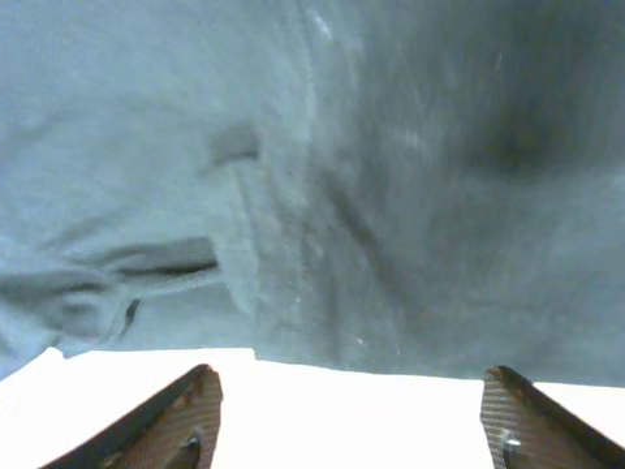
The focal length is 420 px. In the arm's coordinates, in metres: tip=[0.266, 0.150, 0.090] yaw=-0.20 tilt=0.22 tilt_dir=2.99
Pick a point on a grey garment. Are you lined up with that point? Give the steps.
Grey garment: pixel (410, 173)
Spot straight below the gripper: (400, 220)
Offset right in the image ≈ 0.003 m
Offset up in the image ≈ 0.020 m
Image right, in the arm's axes = (cos(yaw), sin(yaw)) = (cos(-0.20), sin(-0.20)) = (0.980, -0.199)
Image up, in the arm's axes = (-sin(yaw), cos(yaw)) = (0.199, 0.980)
Move = offset right × image right + offset up × image up = 0.003 × (0.980, -0.199) + 0.020 × (0.199, 0.980) = (0.007, 0.019) m
Goal = tip + move = (0.266, 0.150) + (0.007, 0.019) = (0.273, 0.169) m
Distance to move = √(0.007² + 0.019²) = 0.02025 m
Lined up (within 0.02 m)? 0.02025 ≥ 0.02, so no
